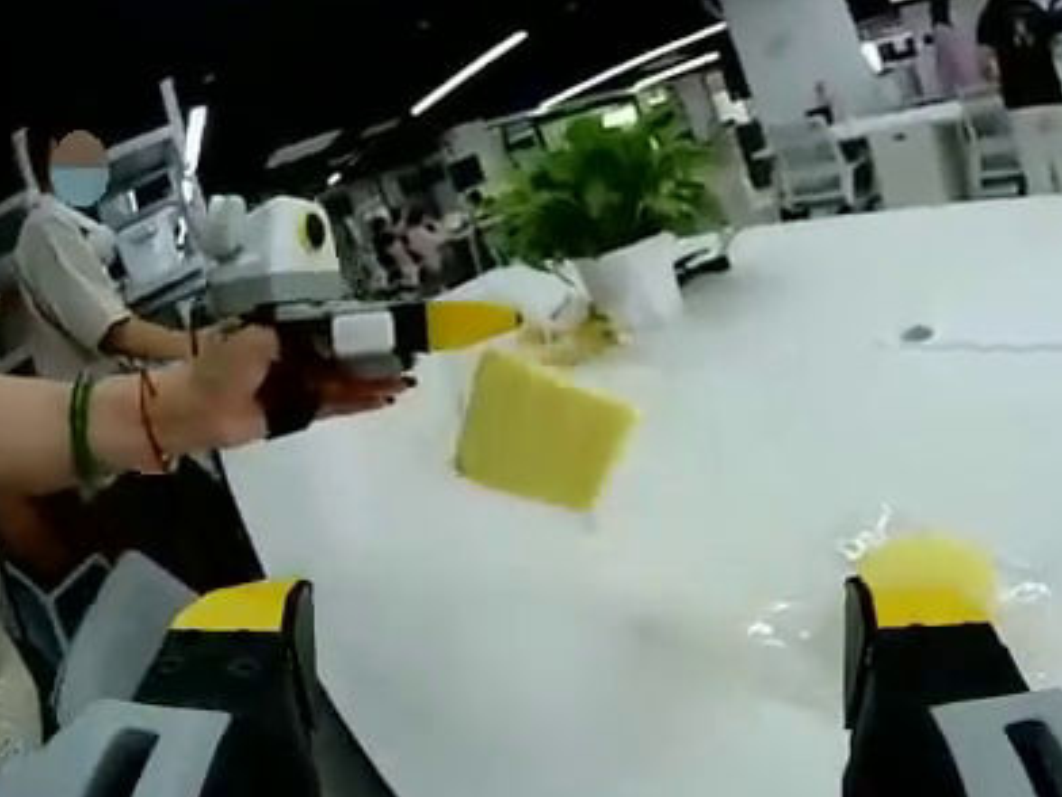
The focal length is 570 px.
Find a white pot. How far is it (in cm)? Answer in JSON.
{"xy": [632, 283], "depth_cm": 84.0}
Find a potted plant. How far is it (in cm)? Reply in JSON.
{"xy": [608, 201], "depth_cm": 73.9}
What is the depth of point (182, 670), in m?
0.06
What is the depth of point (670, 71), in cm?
498.6
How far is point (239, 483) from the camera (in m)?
0.82
